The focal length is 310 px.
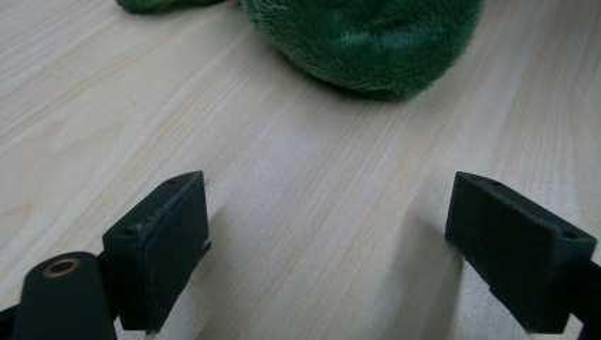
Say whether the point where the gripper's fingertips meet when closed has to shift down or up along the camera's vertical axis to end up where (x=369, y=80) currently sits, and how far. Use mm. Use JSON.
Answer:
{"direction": "up", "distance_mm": 41}

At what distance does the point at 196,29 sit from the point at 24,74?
0.257ft

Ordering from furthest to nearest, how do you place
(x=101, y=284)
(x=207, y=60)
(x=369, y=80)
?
(x=207, y=60) > (x=369, y=80) > (x=101, y=284)

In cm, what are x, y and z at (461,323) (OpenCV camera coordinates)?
(4.8, 4.6, 9.1)

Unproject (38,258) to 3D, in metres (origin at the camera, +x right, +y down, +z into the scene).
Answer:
(-0.085, 0.029, 0.099)

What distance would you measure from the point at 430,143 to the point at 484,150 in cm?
2.1

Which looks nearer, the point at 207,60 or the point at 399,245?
the point at 399,245

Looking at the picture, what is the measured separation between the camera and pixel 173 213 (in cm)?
7.0

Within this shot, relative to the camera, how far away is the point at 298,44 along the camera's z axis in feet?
0.37

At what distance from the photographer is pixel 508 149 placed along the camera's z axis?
0.12 m

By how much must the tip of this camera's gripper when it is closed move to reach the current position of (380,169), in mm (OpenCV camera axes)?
(20, -8, 1)

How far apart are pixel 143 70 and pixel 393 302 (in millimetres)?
138

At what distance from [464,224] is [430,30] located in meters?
0.06

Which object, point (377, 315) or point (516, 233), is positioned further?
point (377, 315)

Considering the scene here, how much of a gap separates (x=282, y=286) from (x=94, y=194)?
0.247 ft

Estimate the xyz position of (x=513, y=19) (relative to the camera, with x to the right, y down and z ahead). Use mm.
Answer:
(109, -78, 156)

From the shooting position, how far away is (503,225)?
70mm

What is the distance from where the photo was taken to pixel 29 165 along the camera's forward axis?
11.5 cm

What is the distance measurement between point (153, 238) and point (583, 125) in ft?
0.53

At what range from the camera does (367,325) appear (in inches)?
3.56

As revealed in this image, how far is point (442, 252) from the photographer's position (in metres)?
0.10

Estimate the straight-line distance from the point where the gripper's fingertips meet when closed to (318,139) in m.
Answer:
0.02

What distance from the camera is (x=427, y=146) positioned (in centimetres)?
11.9

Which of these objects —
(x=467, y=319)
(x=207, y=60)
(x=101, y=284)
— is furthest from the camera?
(x=207, y=60)

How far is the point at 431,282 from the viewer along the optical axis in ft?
0.32

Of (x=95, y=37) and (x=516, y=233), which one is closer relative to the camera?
(x=516, y=233)

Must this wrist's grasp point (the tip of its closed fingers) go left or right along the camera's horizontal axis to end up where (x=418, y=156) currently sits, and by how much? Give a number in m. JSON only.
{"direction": "right", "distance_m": 0.036}
